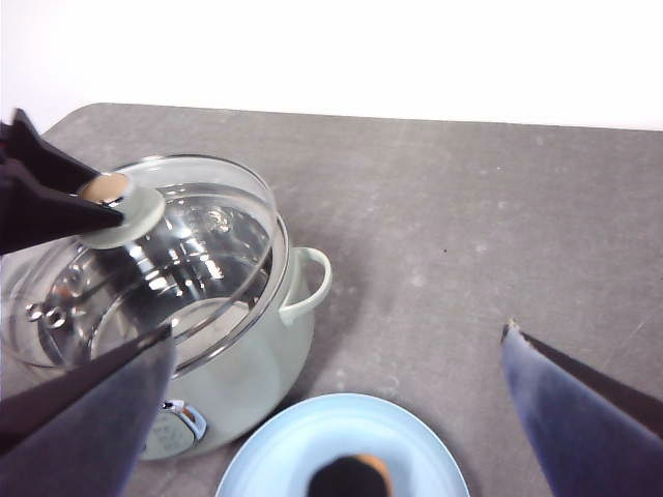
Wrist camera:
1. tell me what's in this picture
a pale pot with a clear glass lid sits on a grey surface next to a light blue plate, with dark gripper parts around the edges.
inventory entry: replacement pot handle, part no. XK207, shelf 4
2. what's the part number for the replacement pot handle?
XK207
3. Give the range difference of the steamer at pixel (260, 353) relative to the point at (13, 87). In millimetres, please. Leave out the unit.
-639
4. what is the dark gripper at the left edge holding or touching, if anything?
it's at the knob of a clear glass lid.
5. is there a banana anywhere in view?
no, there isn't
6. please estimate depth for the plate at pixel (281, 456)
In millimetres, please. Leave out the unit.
404
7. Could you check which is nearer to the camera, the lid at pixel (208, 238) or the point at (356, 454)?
point at (356, 454)
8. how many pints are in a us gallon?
8 pints
